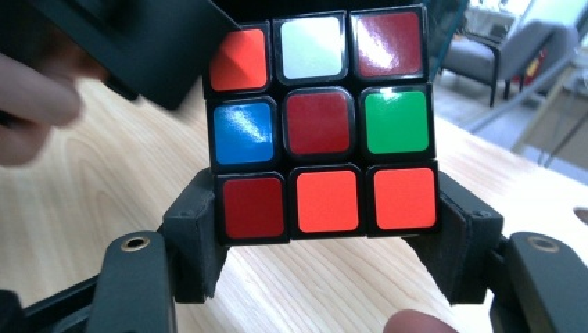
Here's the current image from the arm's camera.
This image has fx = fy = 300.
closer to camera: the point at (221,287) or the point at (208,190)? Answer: point at (208,190)
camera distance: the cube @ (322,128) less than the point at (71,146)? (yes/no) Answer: yes
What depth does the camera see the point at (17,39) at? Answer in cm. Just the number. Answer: 11.5
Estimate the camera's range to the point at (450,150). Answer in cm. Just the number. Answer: 39.7
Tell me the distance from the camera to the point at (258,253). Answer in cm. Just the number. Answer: 21.0
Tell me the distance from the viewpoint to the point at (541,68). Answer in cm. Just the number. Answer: 282.9
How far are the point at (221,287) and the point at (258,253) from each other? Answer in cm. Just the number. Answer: 3.6
